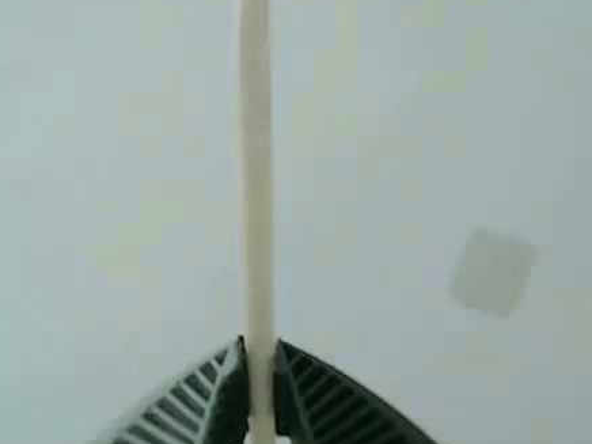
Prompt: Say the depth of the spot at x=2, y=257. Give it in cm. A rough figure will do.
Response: That's 37 cm.

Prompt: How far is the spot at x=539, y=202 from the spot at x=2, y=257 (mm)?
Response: I get 341 mm.

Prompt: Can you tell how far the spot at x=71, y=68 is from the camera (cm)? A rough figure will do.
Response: About 35 cm from the camera.

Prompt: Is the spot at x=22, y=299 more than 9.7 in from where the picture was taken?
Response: Yep

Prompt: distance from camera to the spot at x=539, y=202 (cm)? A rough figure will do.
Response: 41 cm, roughly.

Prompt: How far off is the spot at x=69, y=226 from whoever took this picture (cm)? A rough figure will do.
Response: Looks like 37 cm.

